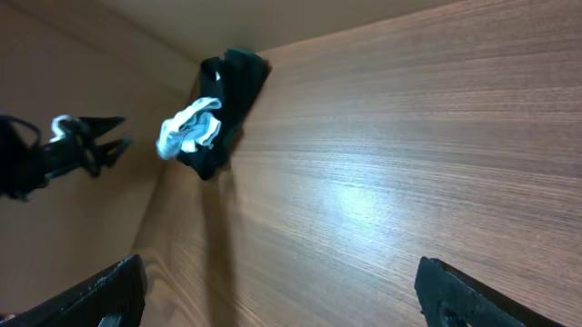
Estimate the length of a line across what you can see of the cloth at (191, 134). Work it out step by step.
Physical size ≈ 9.3 cm
Edges: (184, 110), (196, 150)
Apparent size = √((196 - 184)² + (150 - 110)²) = 42 px
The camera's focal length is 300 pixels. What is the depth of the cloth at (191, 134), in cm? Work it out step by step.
Distance from the camera = focal length × physical size / apparent size = 300 × 9.3 / 42 = 66.4 cm
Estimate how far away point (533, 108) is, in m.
0.302
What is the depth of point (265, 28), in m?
0.618
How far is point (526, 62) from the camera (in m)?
0.320
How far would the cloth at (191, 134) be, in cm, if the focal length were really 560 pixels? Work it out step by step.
Distance from the camera = focal length × physical size / apparent size = 560 × 9.3 / 42 = 124.0 cm
